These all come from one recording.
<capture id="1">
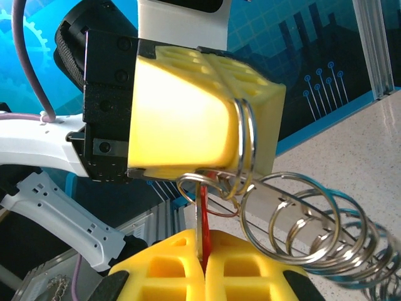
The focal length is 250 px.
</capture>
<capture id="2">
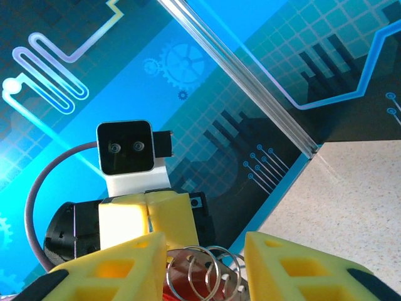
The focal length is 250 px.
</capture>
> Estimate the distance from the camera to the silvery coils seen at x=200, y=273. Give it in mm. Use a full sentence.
The camera sees the silvery coils seen at x=200, y=273 at a depth of 104 mm.
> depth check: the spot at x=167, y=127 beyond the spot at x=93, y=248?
yes
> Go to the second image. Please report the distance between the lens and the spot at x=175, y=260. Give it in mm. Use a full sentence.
Measured from the camera, the spot at x=175, y=260 is 107 mm away.
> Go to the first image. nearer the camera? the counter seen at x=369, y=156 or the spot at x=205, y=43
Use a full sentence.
Of the counter seen at x=369, y=156 and the spot at x=205, y=43, the shallower in depth is the spot at x=205, y=43.
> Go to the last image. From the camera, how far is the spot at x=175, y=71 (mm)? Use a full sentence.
The range from the camera to the spot at x=175, y=71 is 735 mm.
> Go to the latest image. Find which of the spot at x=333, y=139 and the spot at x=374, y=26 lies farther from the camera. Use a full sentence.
Of the spot at x=333, y=139 and the spot at x=374, y=26, the one with the larger depth is the spot at x=333, y=139.
